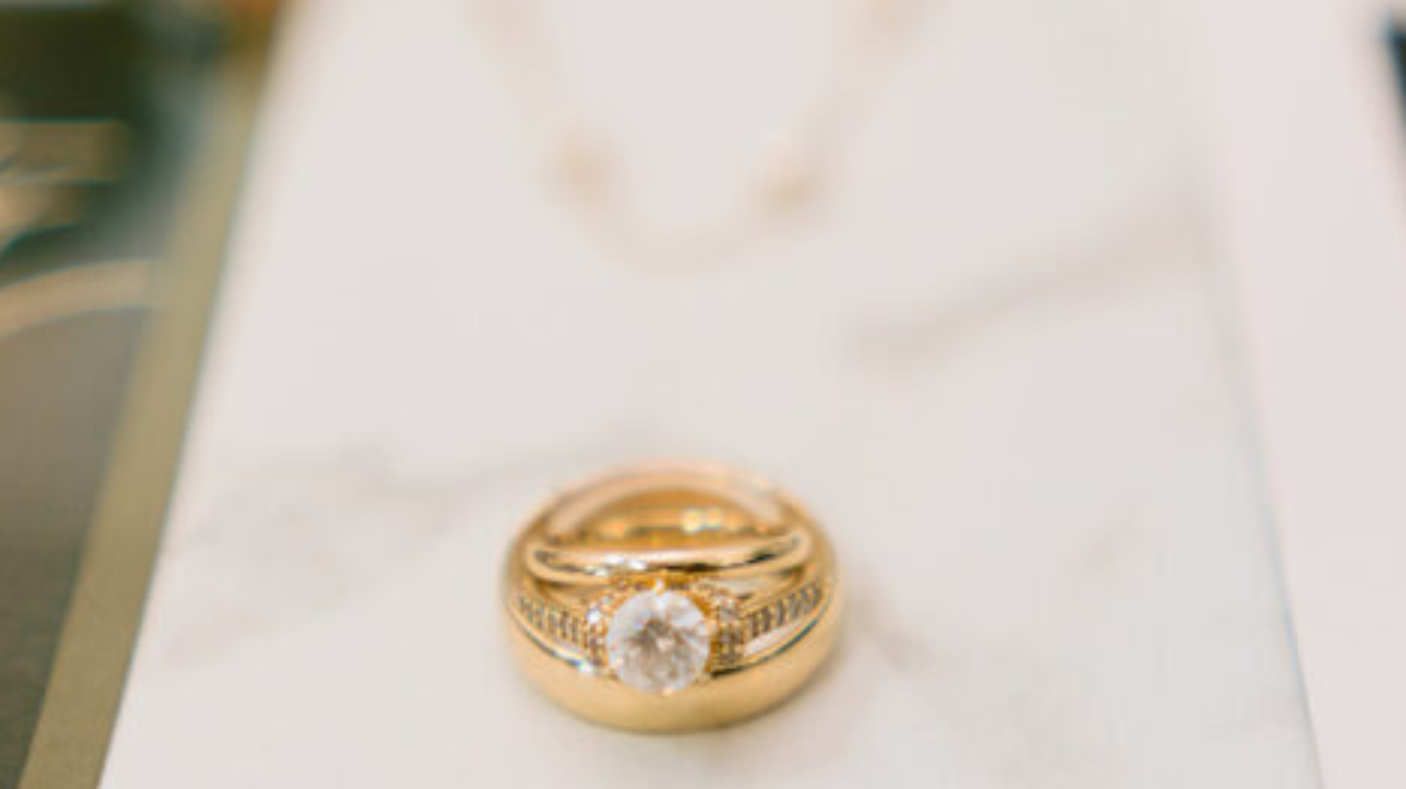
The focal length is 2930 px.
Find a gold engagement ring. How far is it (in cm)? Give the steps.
Position in the image: (672, 597)
Edges: (507, 603), (841, 591)
Size in the image = sqrt((841 - 507)^2 + (603 - 591)^2) = 334 px
Actual size: about 2.1 cm
Distance from the camera = focal length * actual size / size in the image = 2930 * 2.1 / 334 = 18.4 cm
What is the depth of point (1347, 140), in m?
0.229
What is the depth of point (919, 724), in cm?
18.6
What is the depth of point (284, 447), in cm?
20.7
